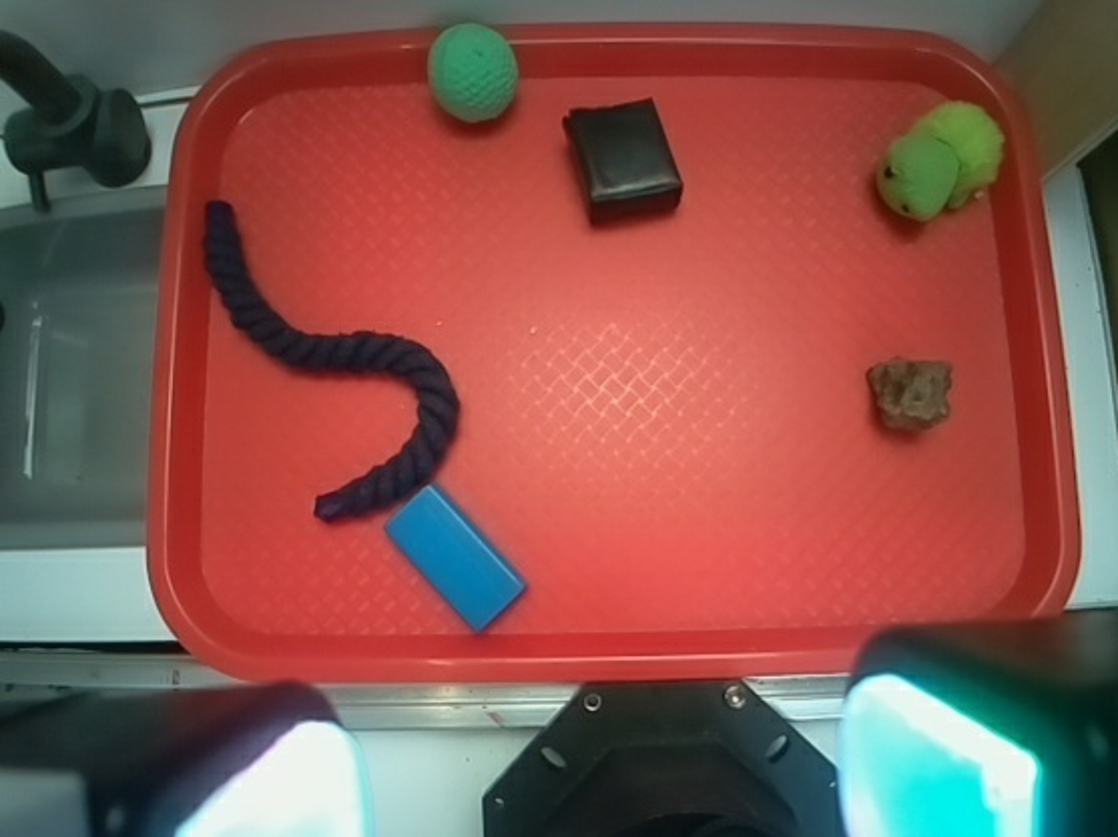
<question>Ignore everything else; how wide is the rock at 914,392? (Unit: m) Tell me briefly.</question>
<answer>Best guess: 0.032m.</answer>
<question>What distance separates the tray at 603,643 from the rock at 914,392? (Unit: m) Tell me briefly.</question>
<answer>approx 0.173m</answer>
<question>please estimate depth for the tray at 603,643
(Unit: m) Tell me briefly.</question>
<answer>Looks like 0.288m.</answer>
